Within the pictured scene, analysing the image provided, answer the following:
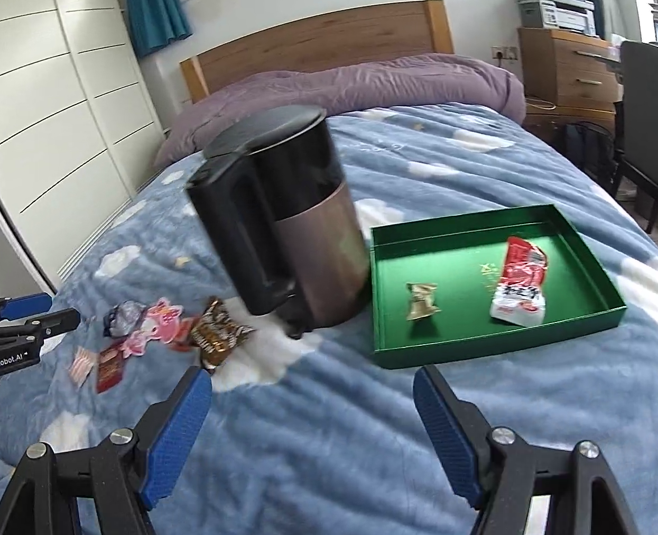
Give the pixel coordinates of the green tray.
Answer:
[608,312]

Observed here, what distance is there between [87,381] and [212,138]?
1.16m

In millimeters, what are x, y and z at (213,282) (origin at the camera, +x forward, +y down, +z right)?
(493, 22, -183)

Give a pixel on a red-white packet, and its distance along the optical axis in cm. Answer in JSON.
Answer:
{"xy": [520, 280], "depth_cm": 34.8}

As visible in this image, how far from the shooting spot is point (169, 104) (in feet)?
5.77

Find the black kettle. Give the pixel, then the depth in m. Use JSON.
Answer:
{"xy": [290, 224], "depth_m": 0.304}

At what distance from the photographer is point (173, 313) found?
18.02 inches

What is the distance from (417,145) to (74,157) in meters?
1.41

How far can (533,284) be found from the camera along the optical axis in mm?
337

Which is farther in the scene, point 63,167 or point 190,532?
point 63,167

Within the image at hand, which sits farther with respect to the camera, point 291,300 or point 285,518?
point 291,300

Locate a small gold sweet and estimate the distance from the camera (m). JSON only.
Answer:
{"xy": [421, 301], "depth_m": 0.350}

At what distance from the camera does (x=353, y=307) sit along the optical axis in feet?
1.28

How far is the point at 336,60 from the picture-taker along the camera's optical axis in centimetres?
153.0

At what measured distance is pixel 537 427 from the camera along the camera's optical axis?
0.721ft

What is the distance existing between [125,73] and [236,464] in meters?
2.07

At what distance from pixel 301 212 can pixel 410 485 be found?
259 mm

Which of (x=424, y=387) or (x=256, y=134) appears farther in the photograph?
(x=256, y=134)

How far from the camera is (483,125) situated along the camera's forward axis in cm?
82.5

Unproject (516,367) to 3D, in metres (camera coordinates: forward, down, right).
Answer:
(0.273, 0.096, 0.187)

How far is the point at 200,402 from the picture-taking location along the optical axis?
10.0cm
